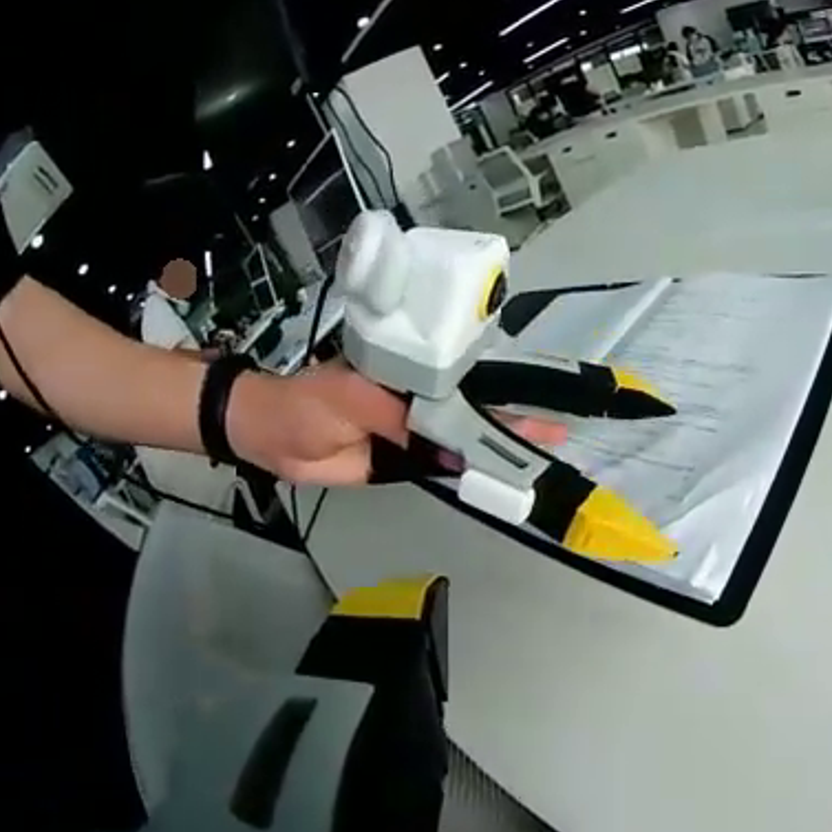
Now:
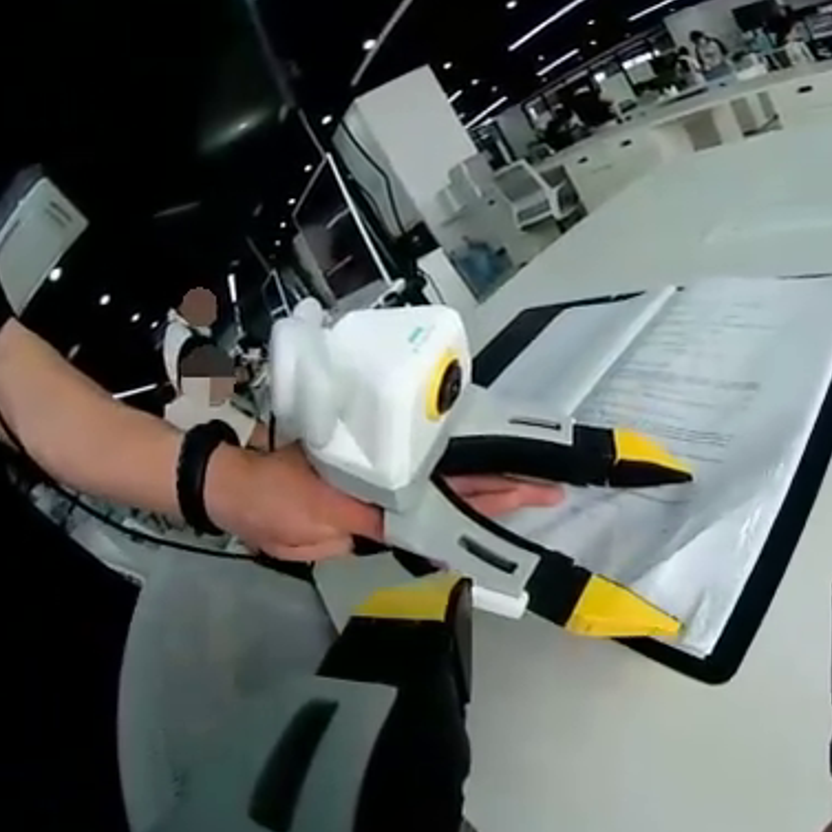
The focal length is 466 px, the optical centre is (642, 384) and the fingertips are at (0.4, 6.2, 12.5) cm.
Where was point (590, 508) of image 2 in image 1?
[598, 467]
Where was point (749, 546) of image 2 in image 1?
[748, 511]
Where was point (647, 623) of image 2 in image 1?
[650, 542]
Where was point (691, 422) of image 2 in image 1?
[690, 398]
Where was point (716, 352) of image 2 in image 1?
[711, 338]
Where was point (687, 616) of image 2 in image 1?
[694, 567]
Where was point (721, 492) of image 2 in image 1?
[720, 461]
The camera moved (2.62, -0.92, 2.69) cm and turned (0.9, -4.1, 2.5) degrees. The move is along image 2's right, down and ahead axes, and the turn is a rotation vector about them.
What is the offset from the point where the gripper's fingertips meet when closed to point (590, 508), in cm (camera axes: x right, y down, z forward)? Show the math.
In image 1: (598, 467)
Lens distortion: small
With the camera's turn undone = (598, 467) rotated by (-0.9, 4.1, -2.5) degrees = (635, 475)
Disparity in x = 635 - 590 = 45 px
Pixels from centre = 635 - 642 = -7 px
Depth = (focal length · move right - pixels from centre · move ahead) / disparity = (466 · 2.62 - (-7) · 2.69) / 45 = (1220.92 - (-18.83)) / 45 = 1239.75 / 45 = 27.6 cm
Right of the camera ≈ -3.2 cm
Down from the camera ≈ 7.6 cm
From the fingertips = (right, down, depth) - fingertips = (-3.2, 7.6, 27.6) - (0.4, 6.2, 12.5) = (-3.6, 1.4, 15.1) cm
Between the fingers? no
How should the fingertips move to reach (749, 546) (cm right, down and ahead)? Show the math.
In image 1: (748, 511)
Lens distortion: small
With the camera's turn undone = (748, 511) rotated by (-0.9, 4.1, -2.5) degrees = (790, 516)
Disparity in x = 790 - 749 = 41 px
Pixels from centre = 790 - 642 = 148 px
Depth = (focal length · move right - pixels from centre · move ahead) / disparity = (466 · 2.62 - 148 · 2.69) / 41 = (1220.92 - 398.12) / 41 = 822.8 / 41 = 20.1 cm
Right of the camera ≈ 4.9 cm
Down from the camera ≈ 7.4 cm
From the fingertips = (right, down, depth) - fingertips = (4.9, 7.4, 20.1) - (0.4, 6.2, 12.5) = (4.5, 1.2, 7.6) cm
Between the fingers? no
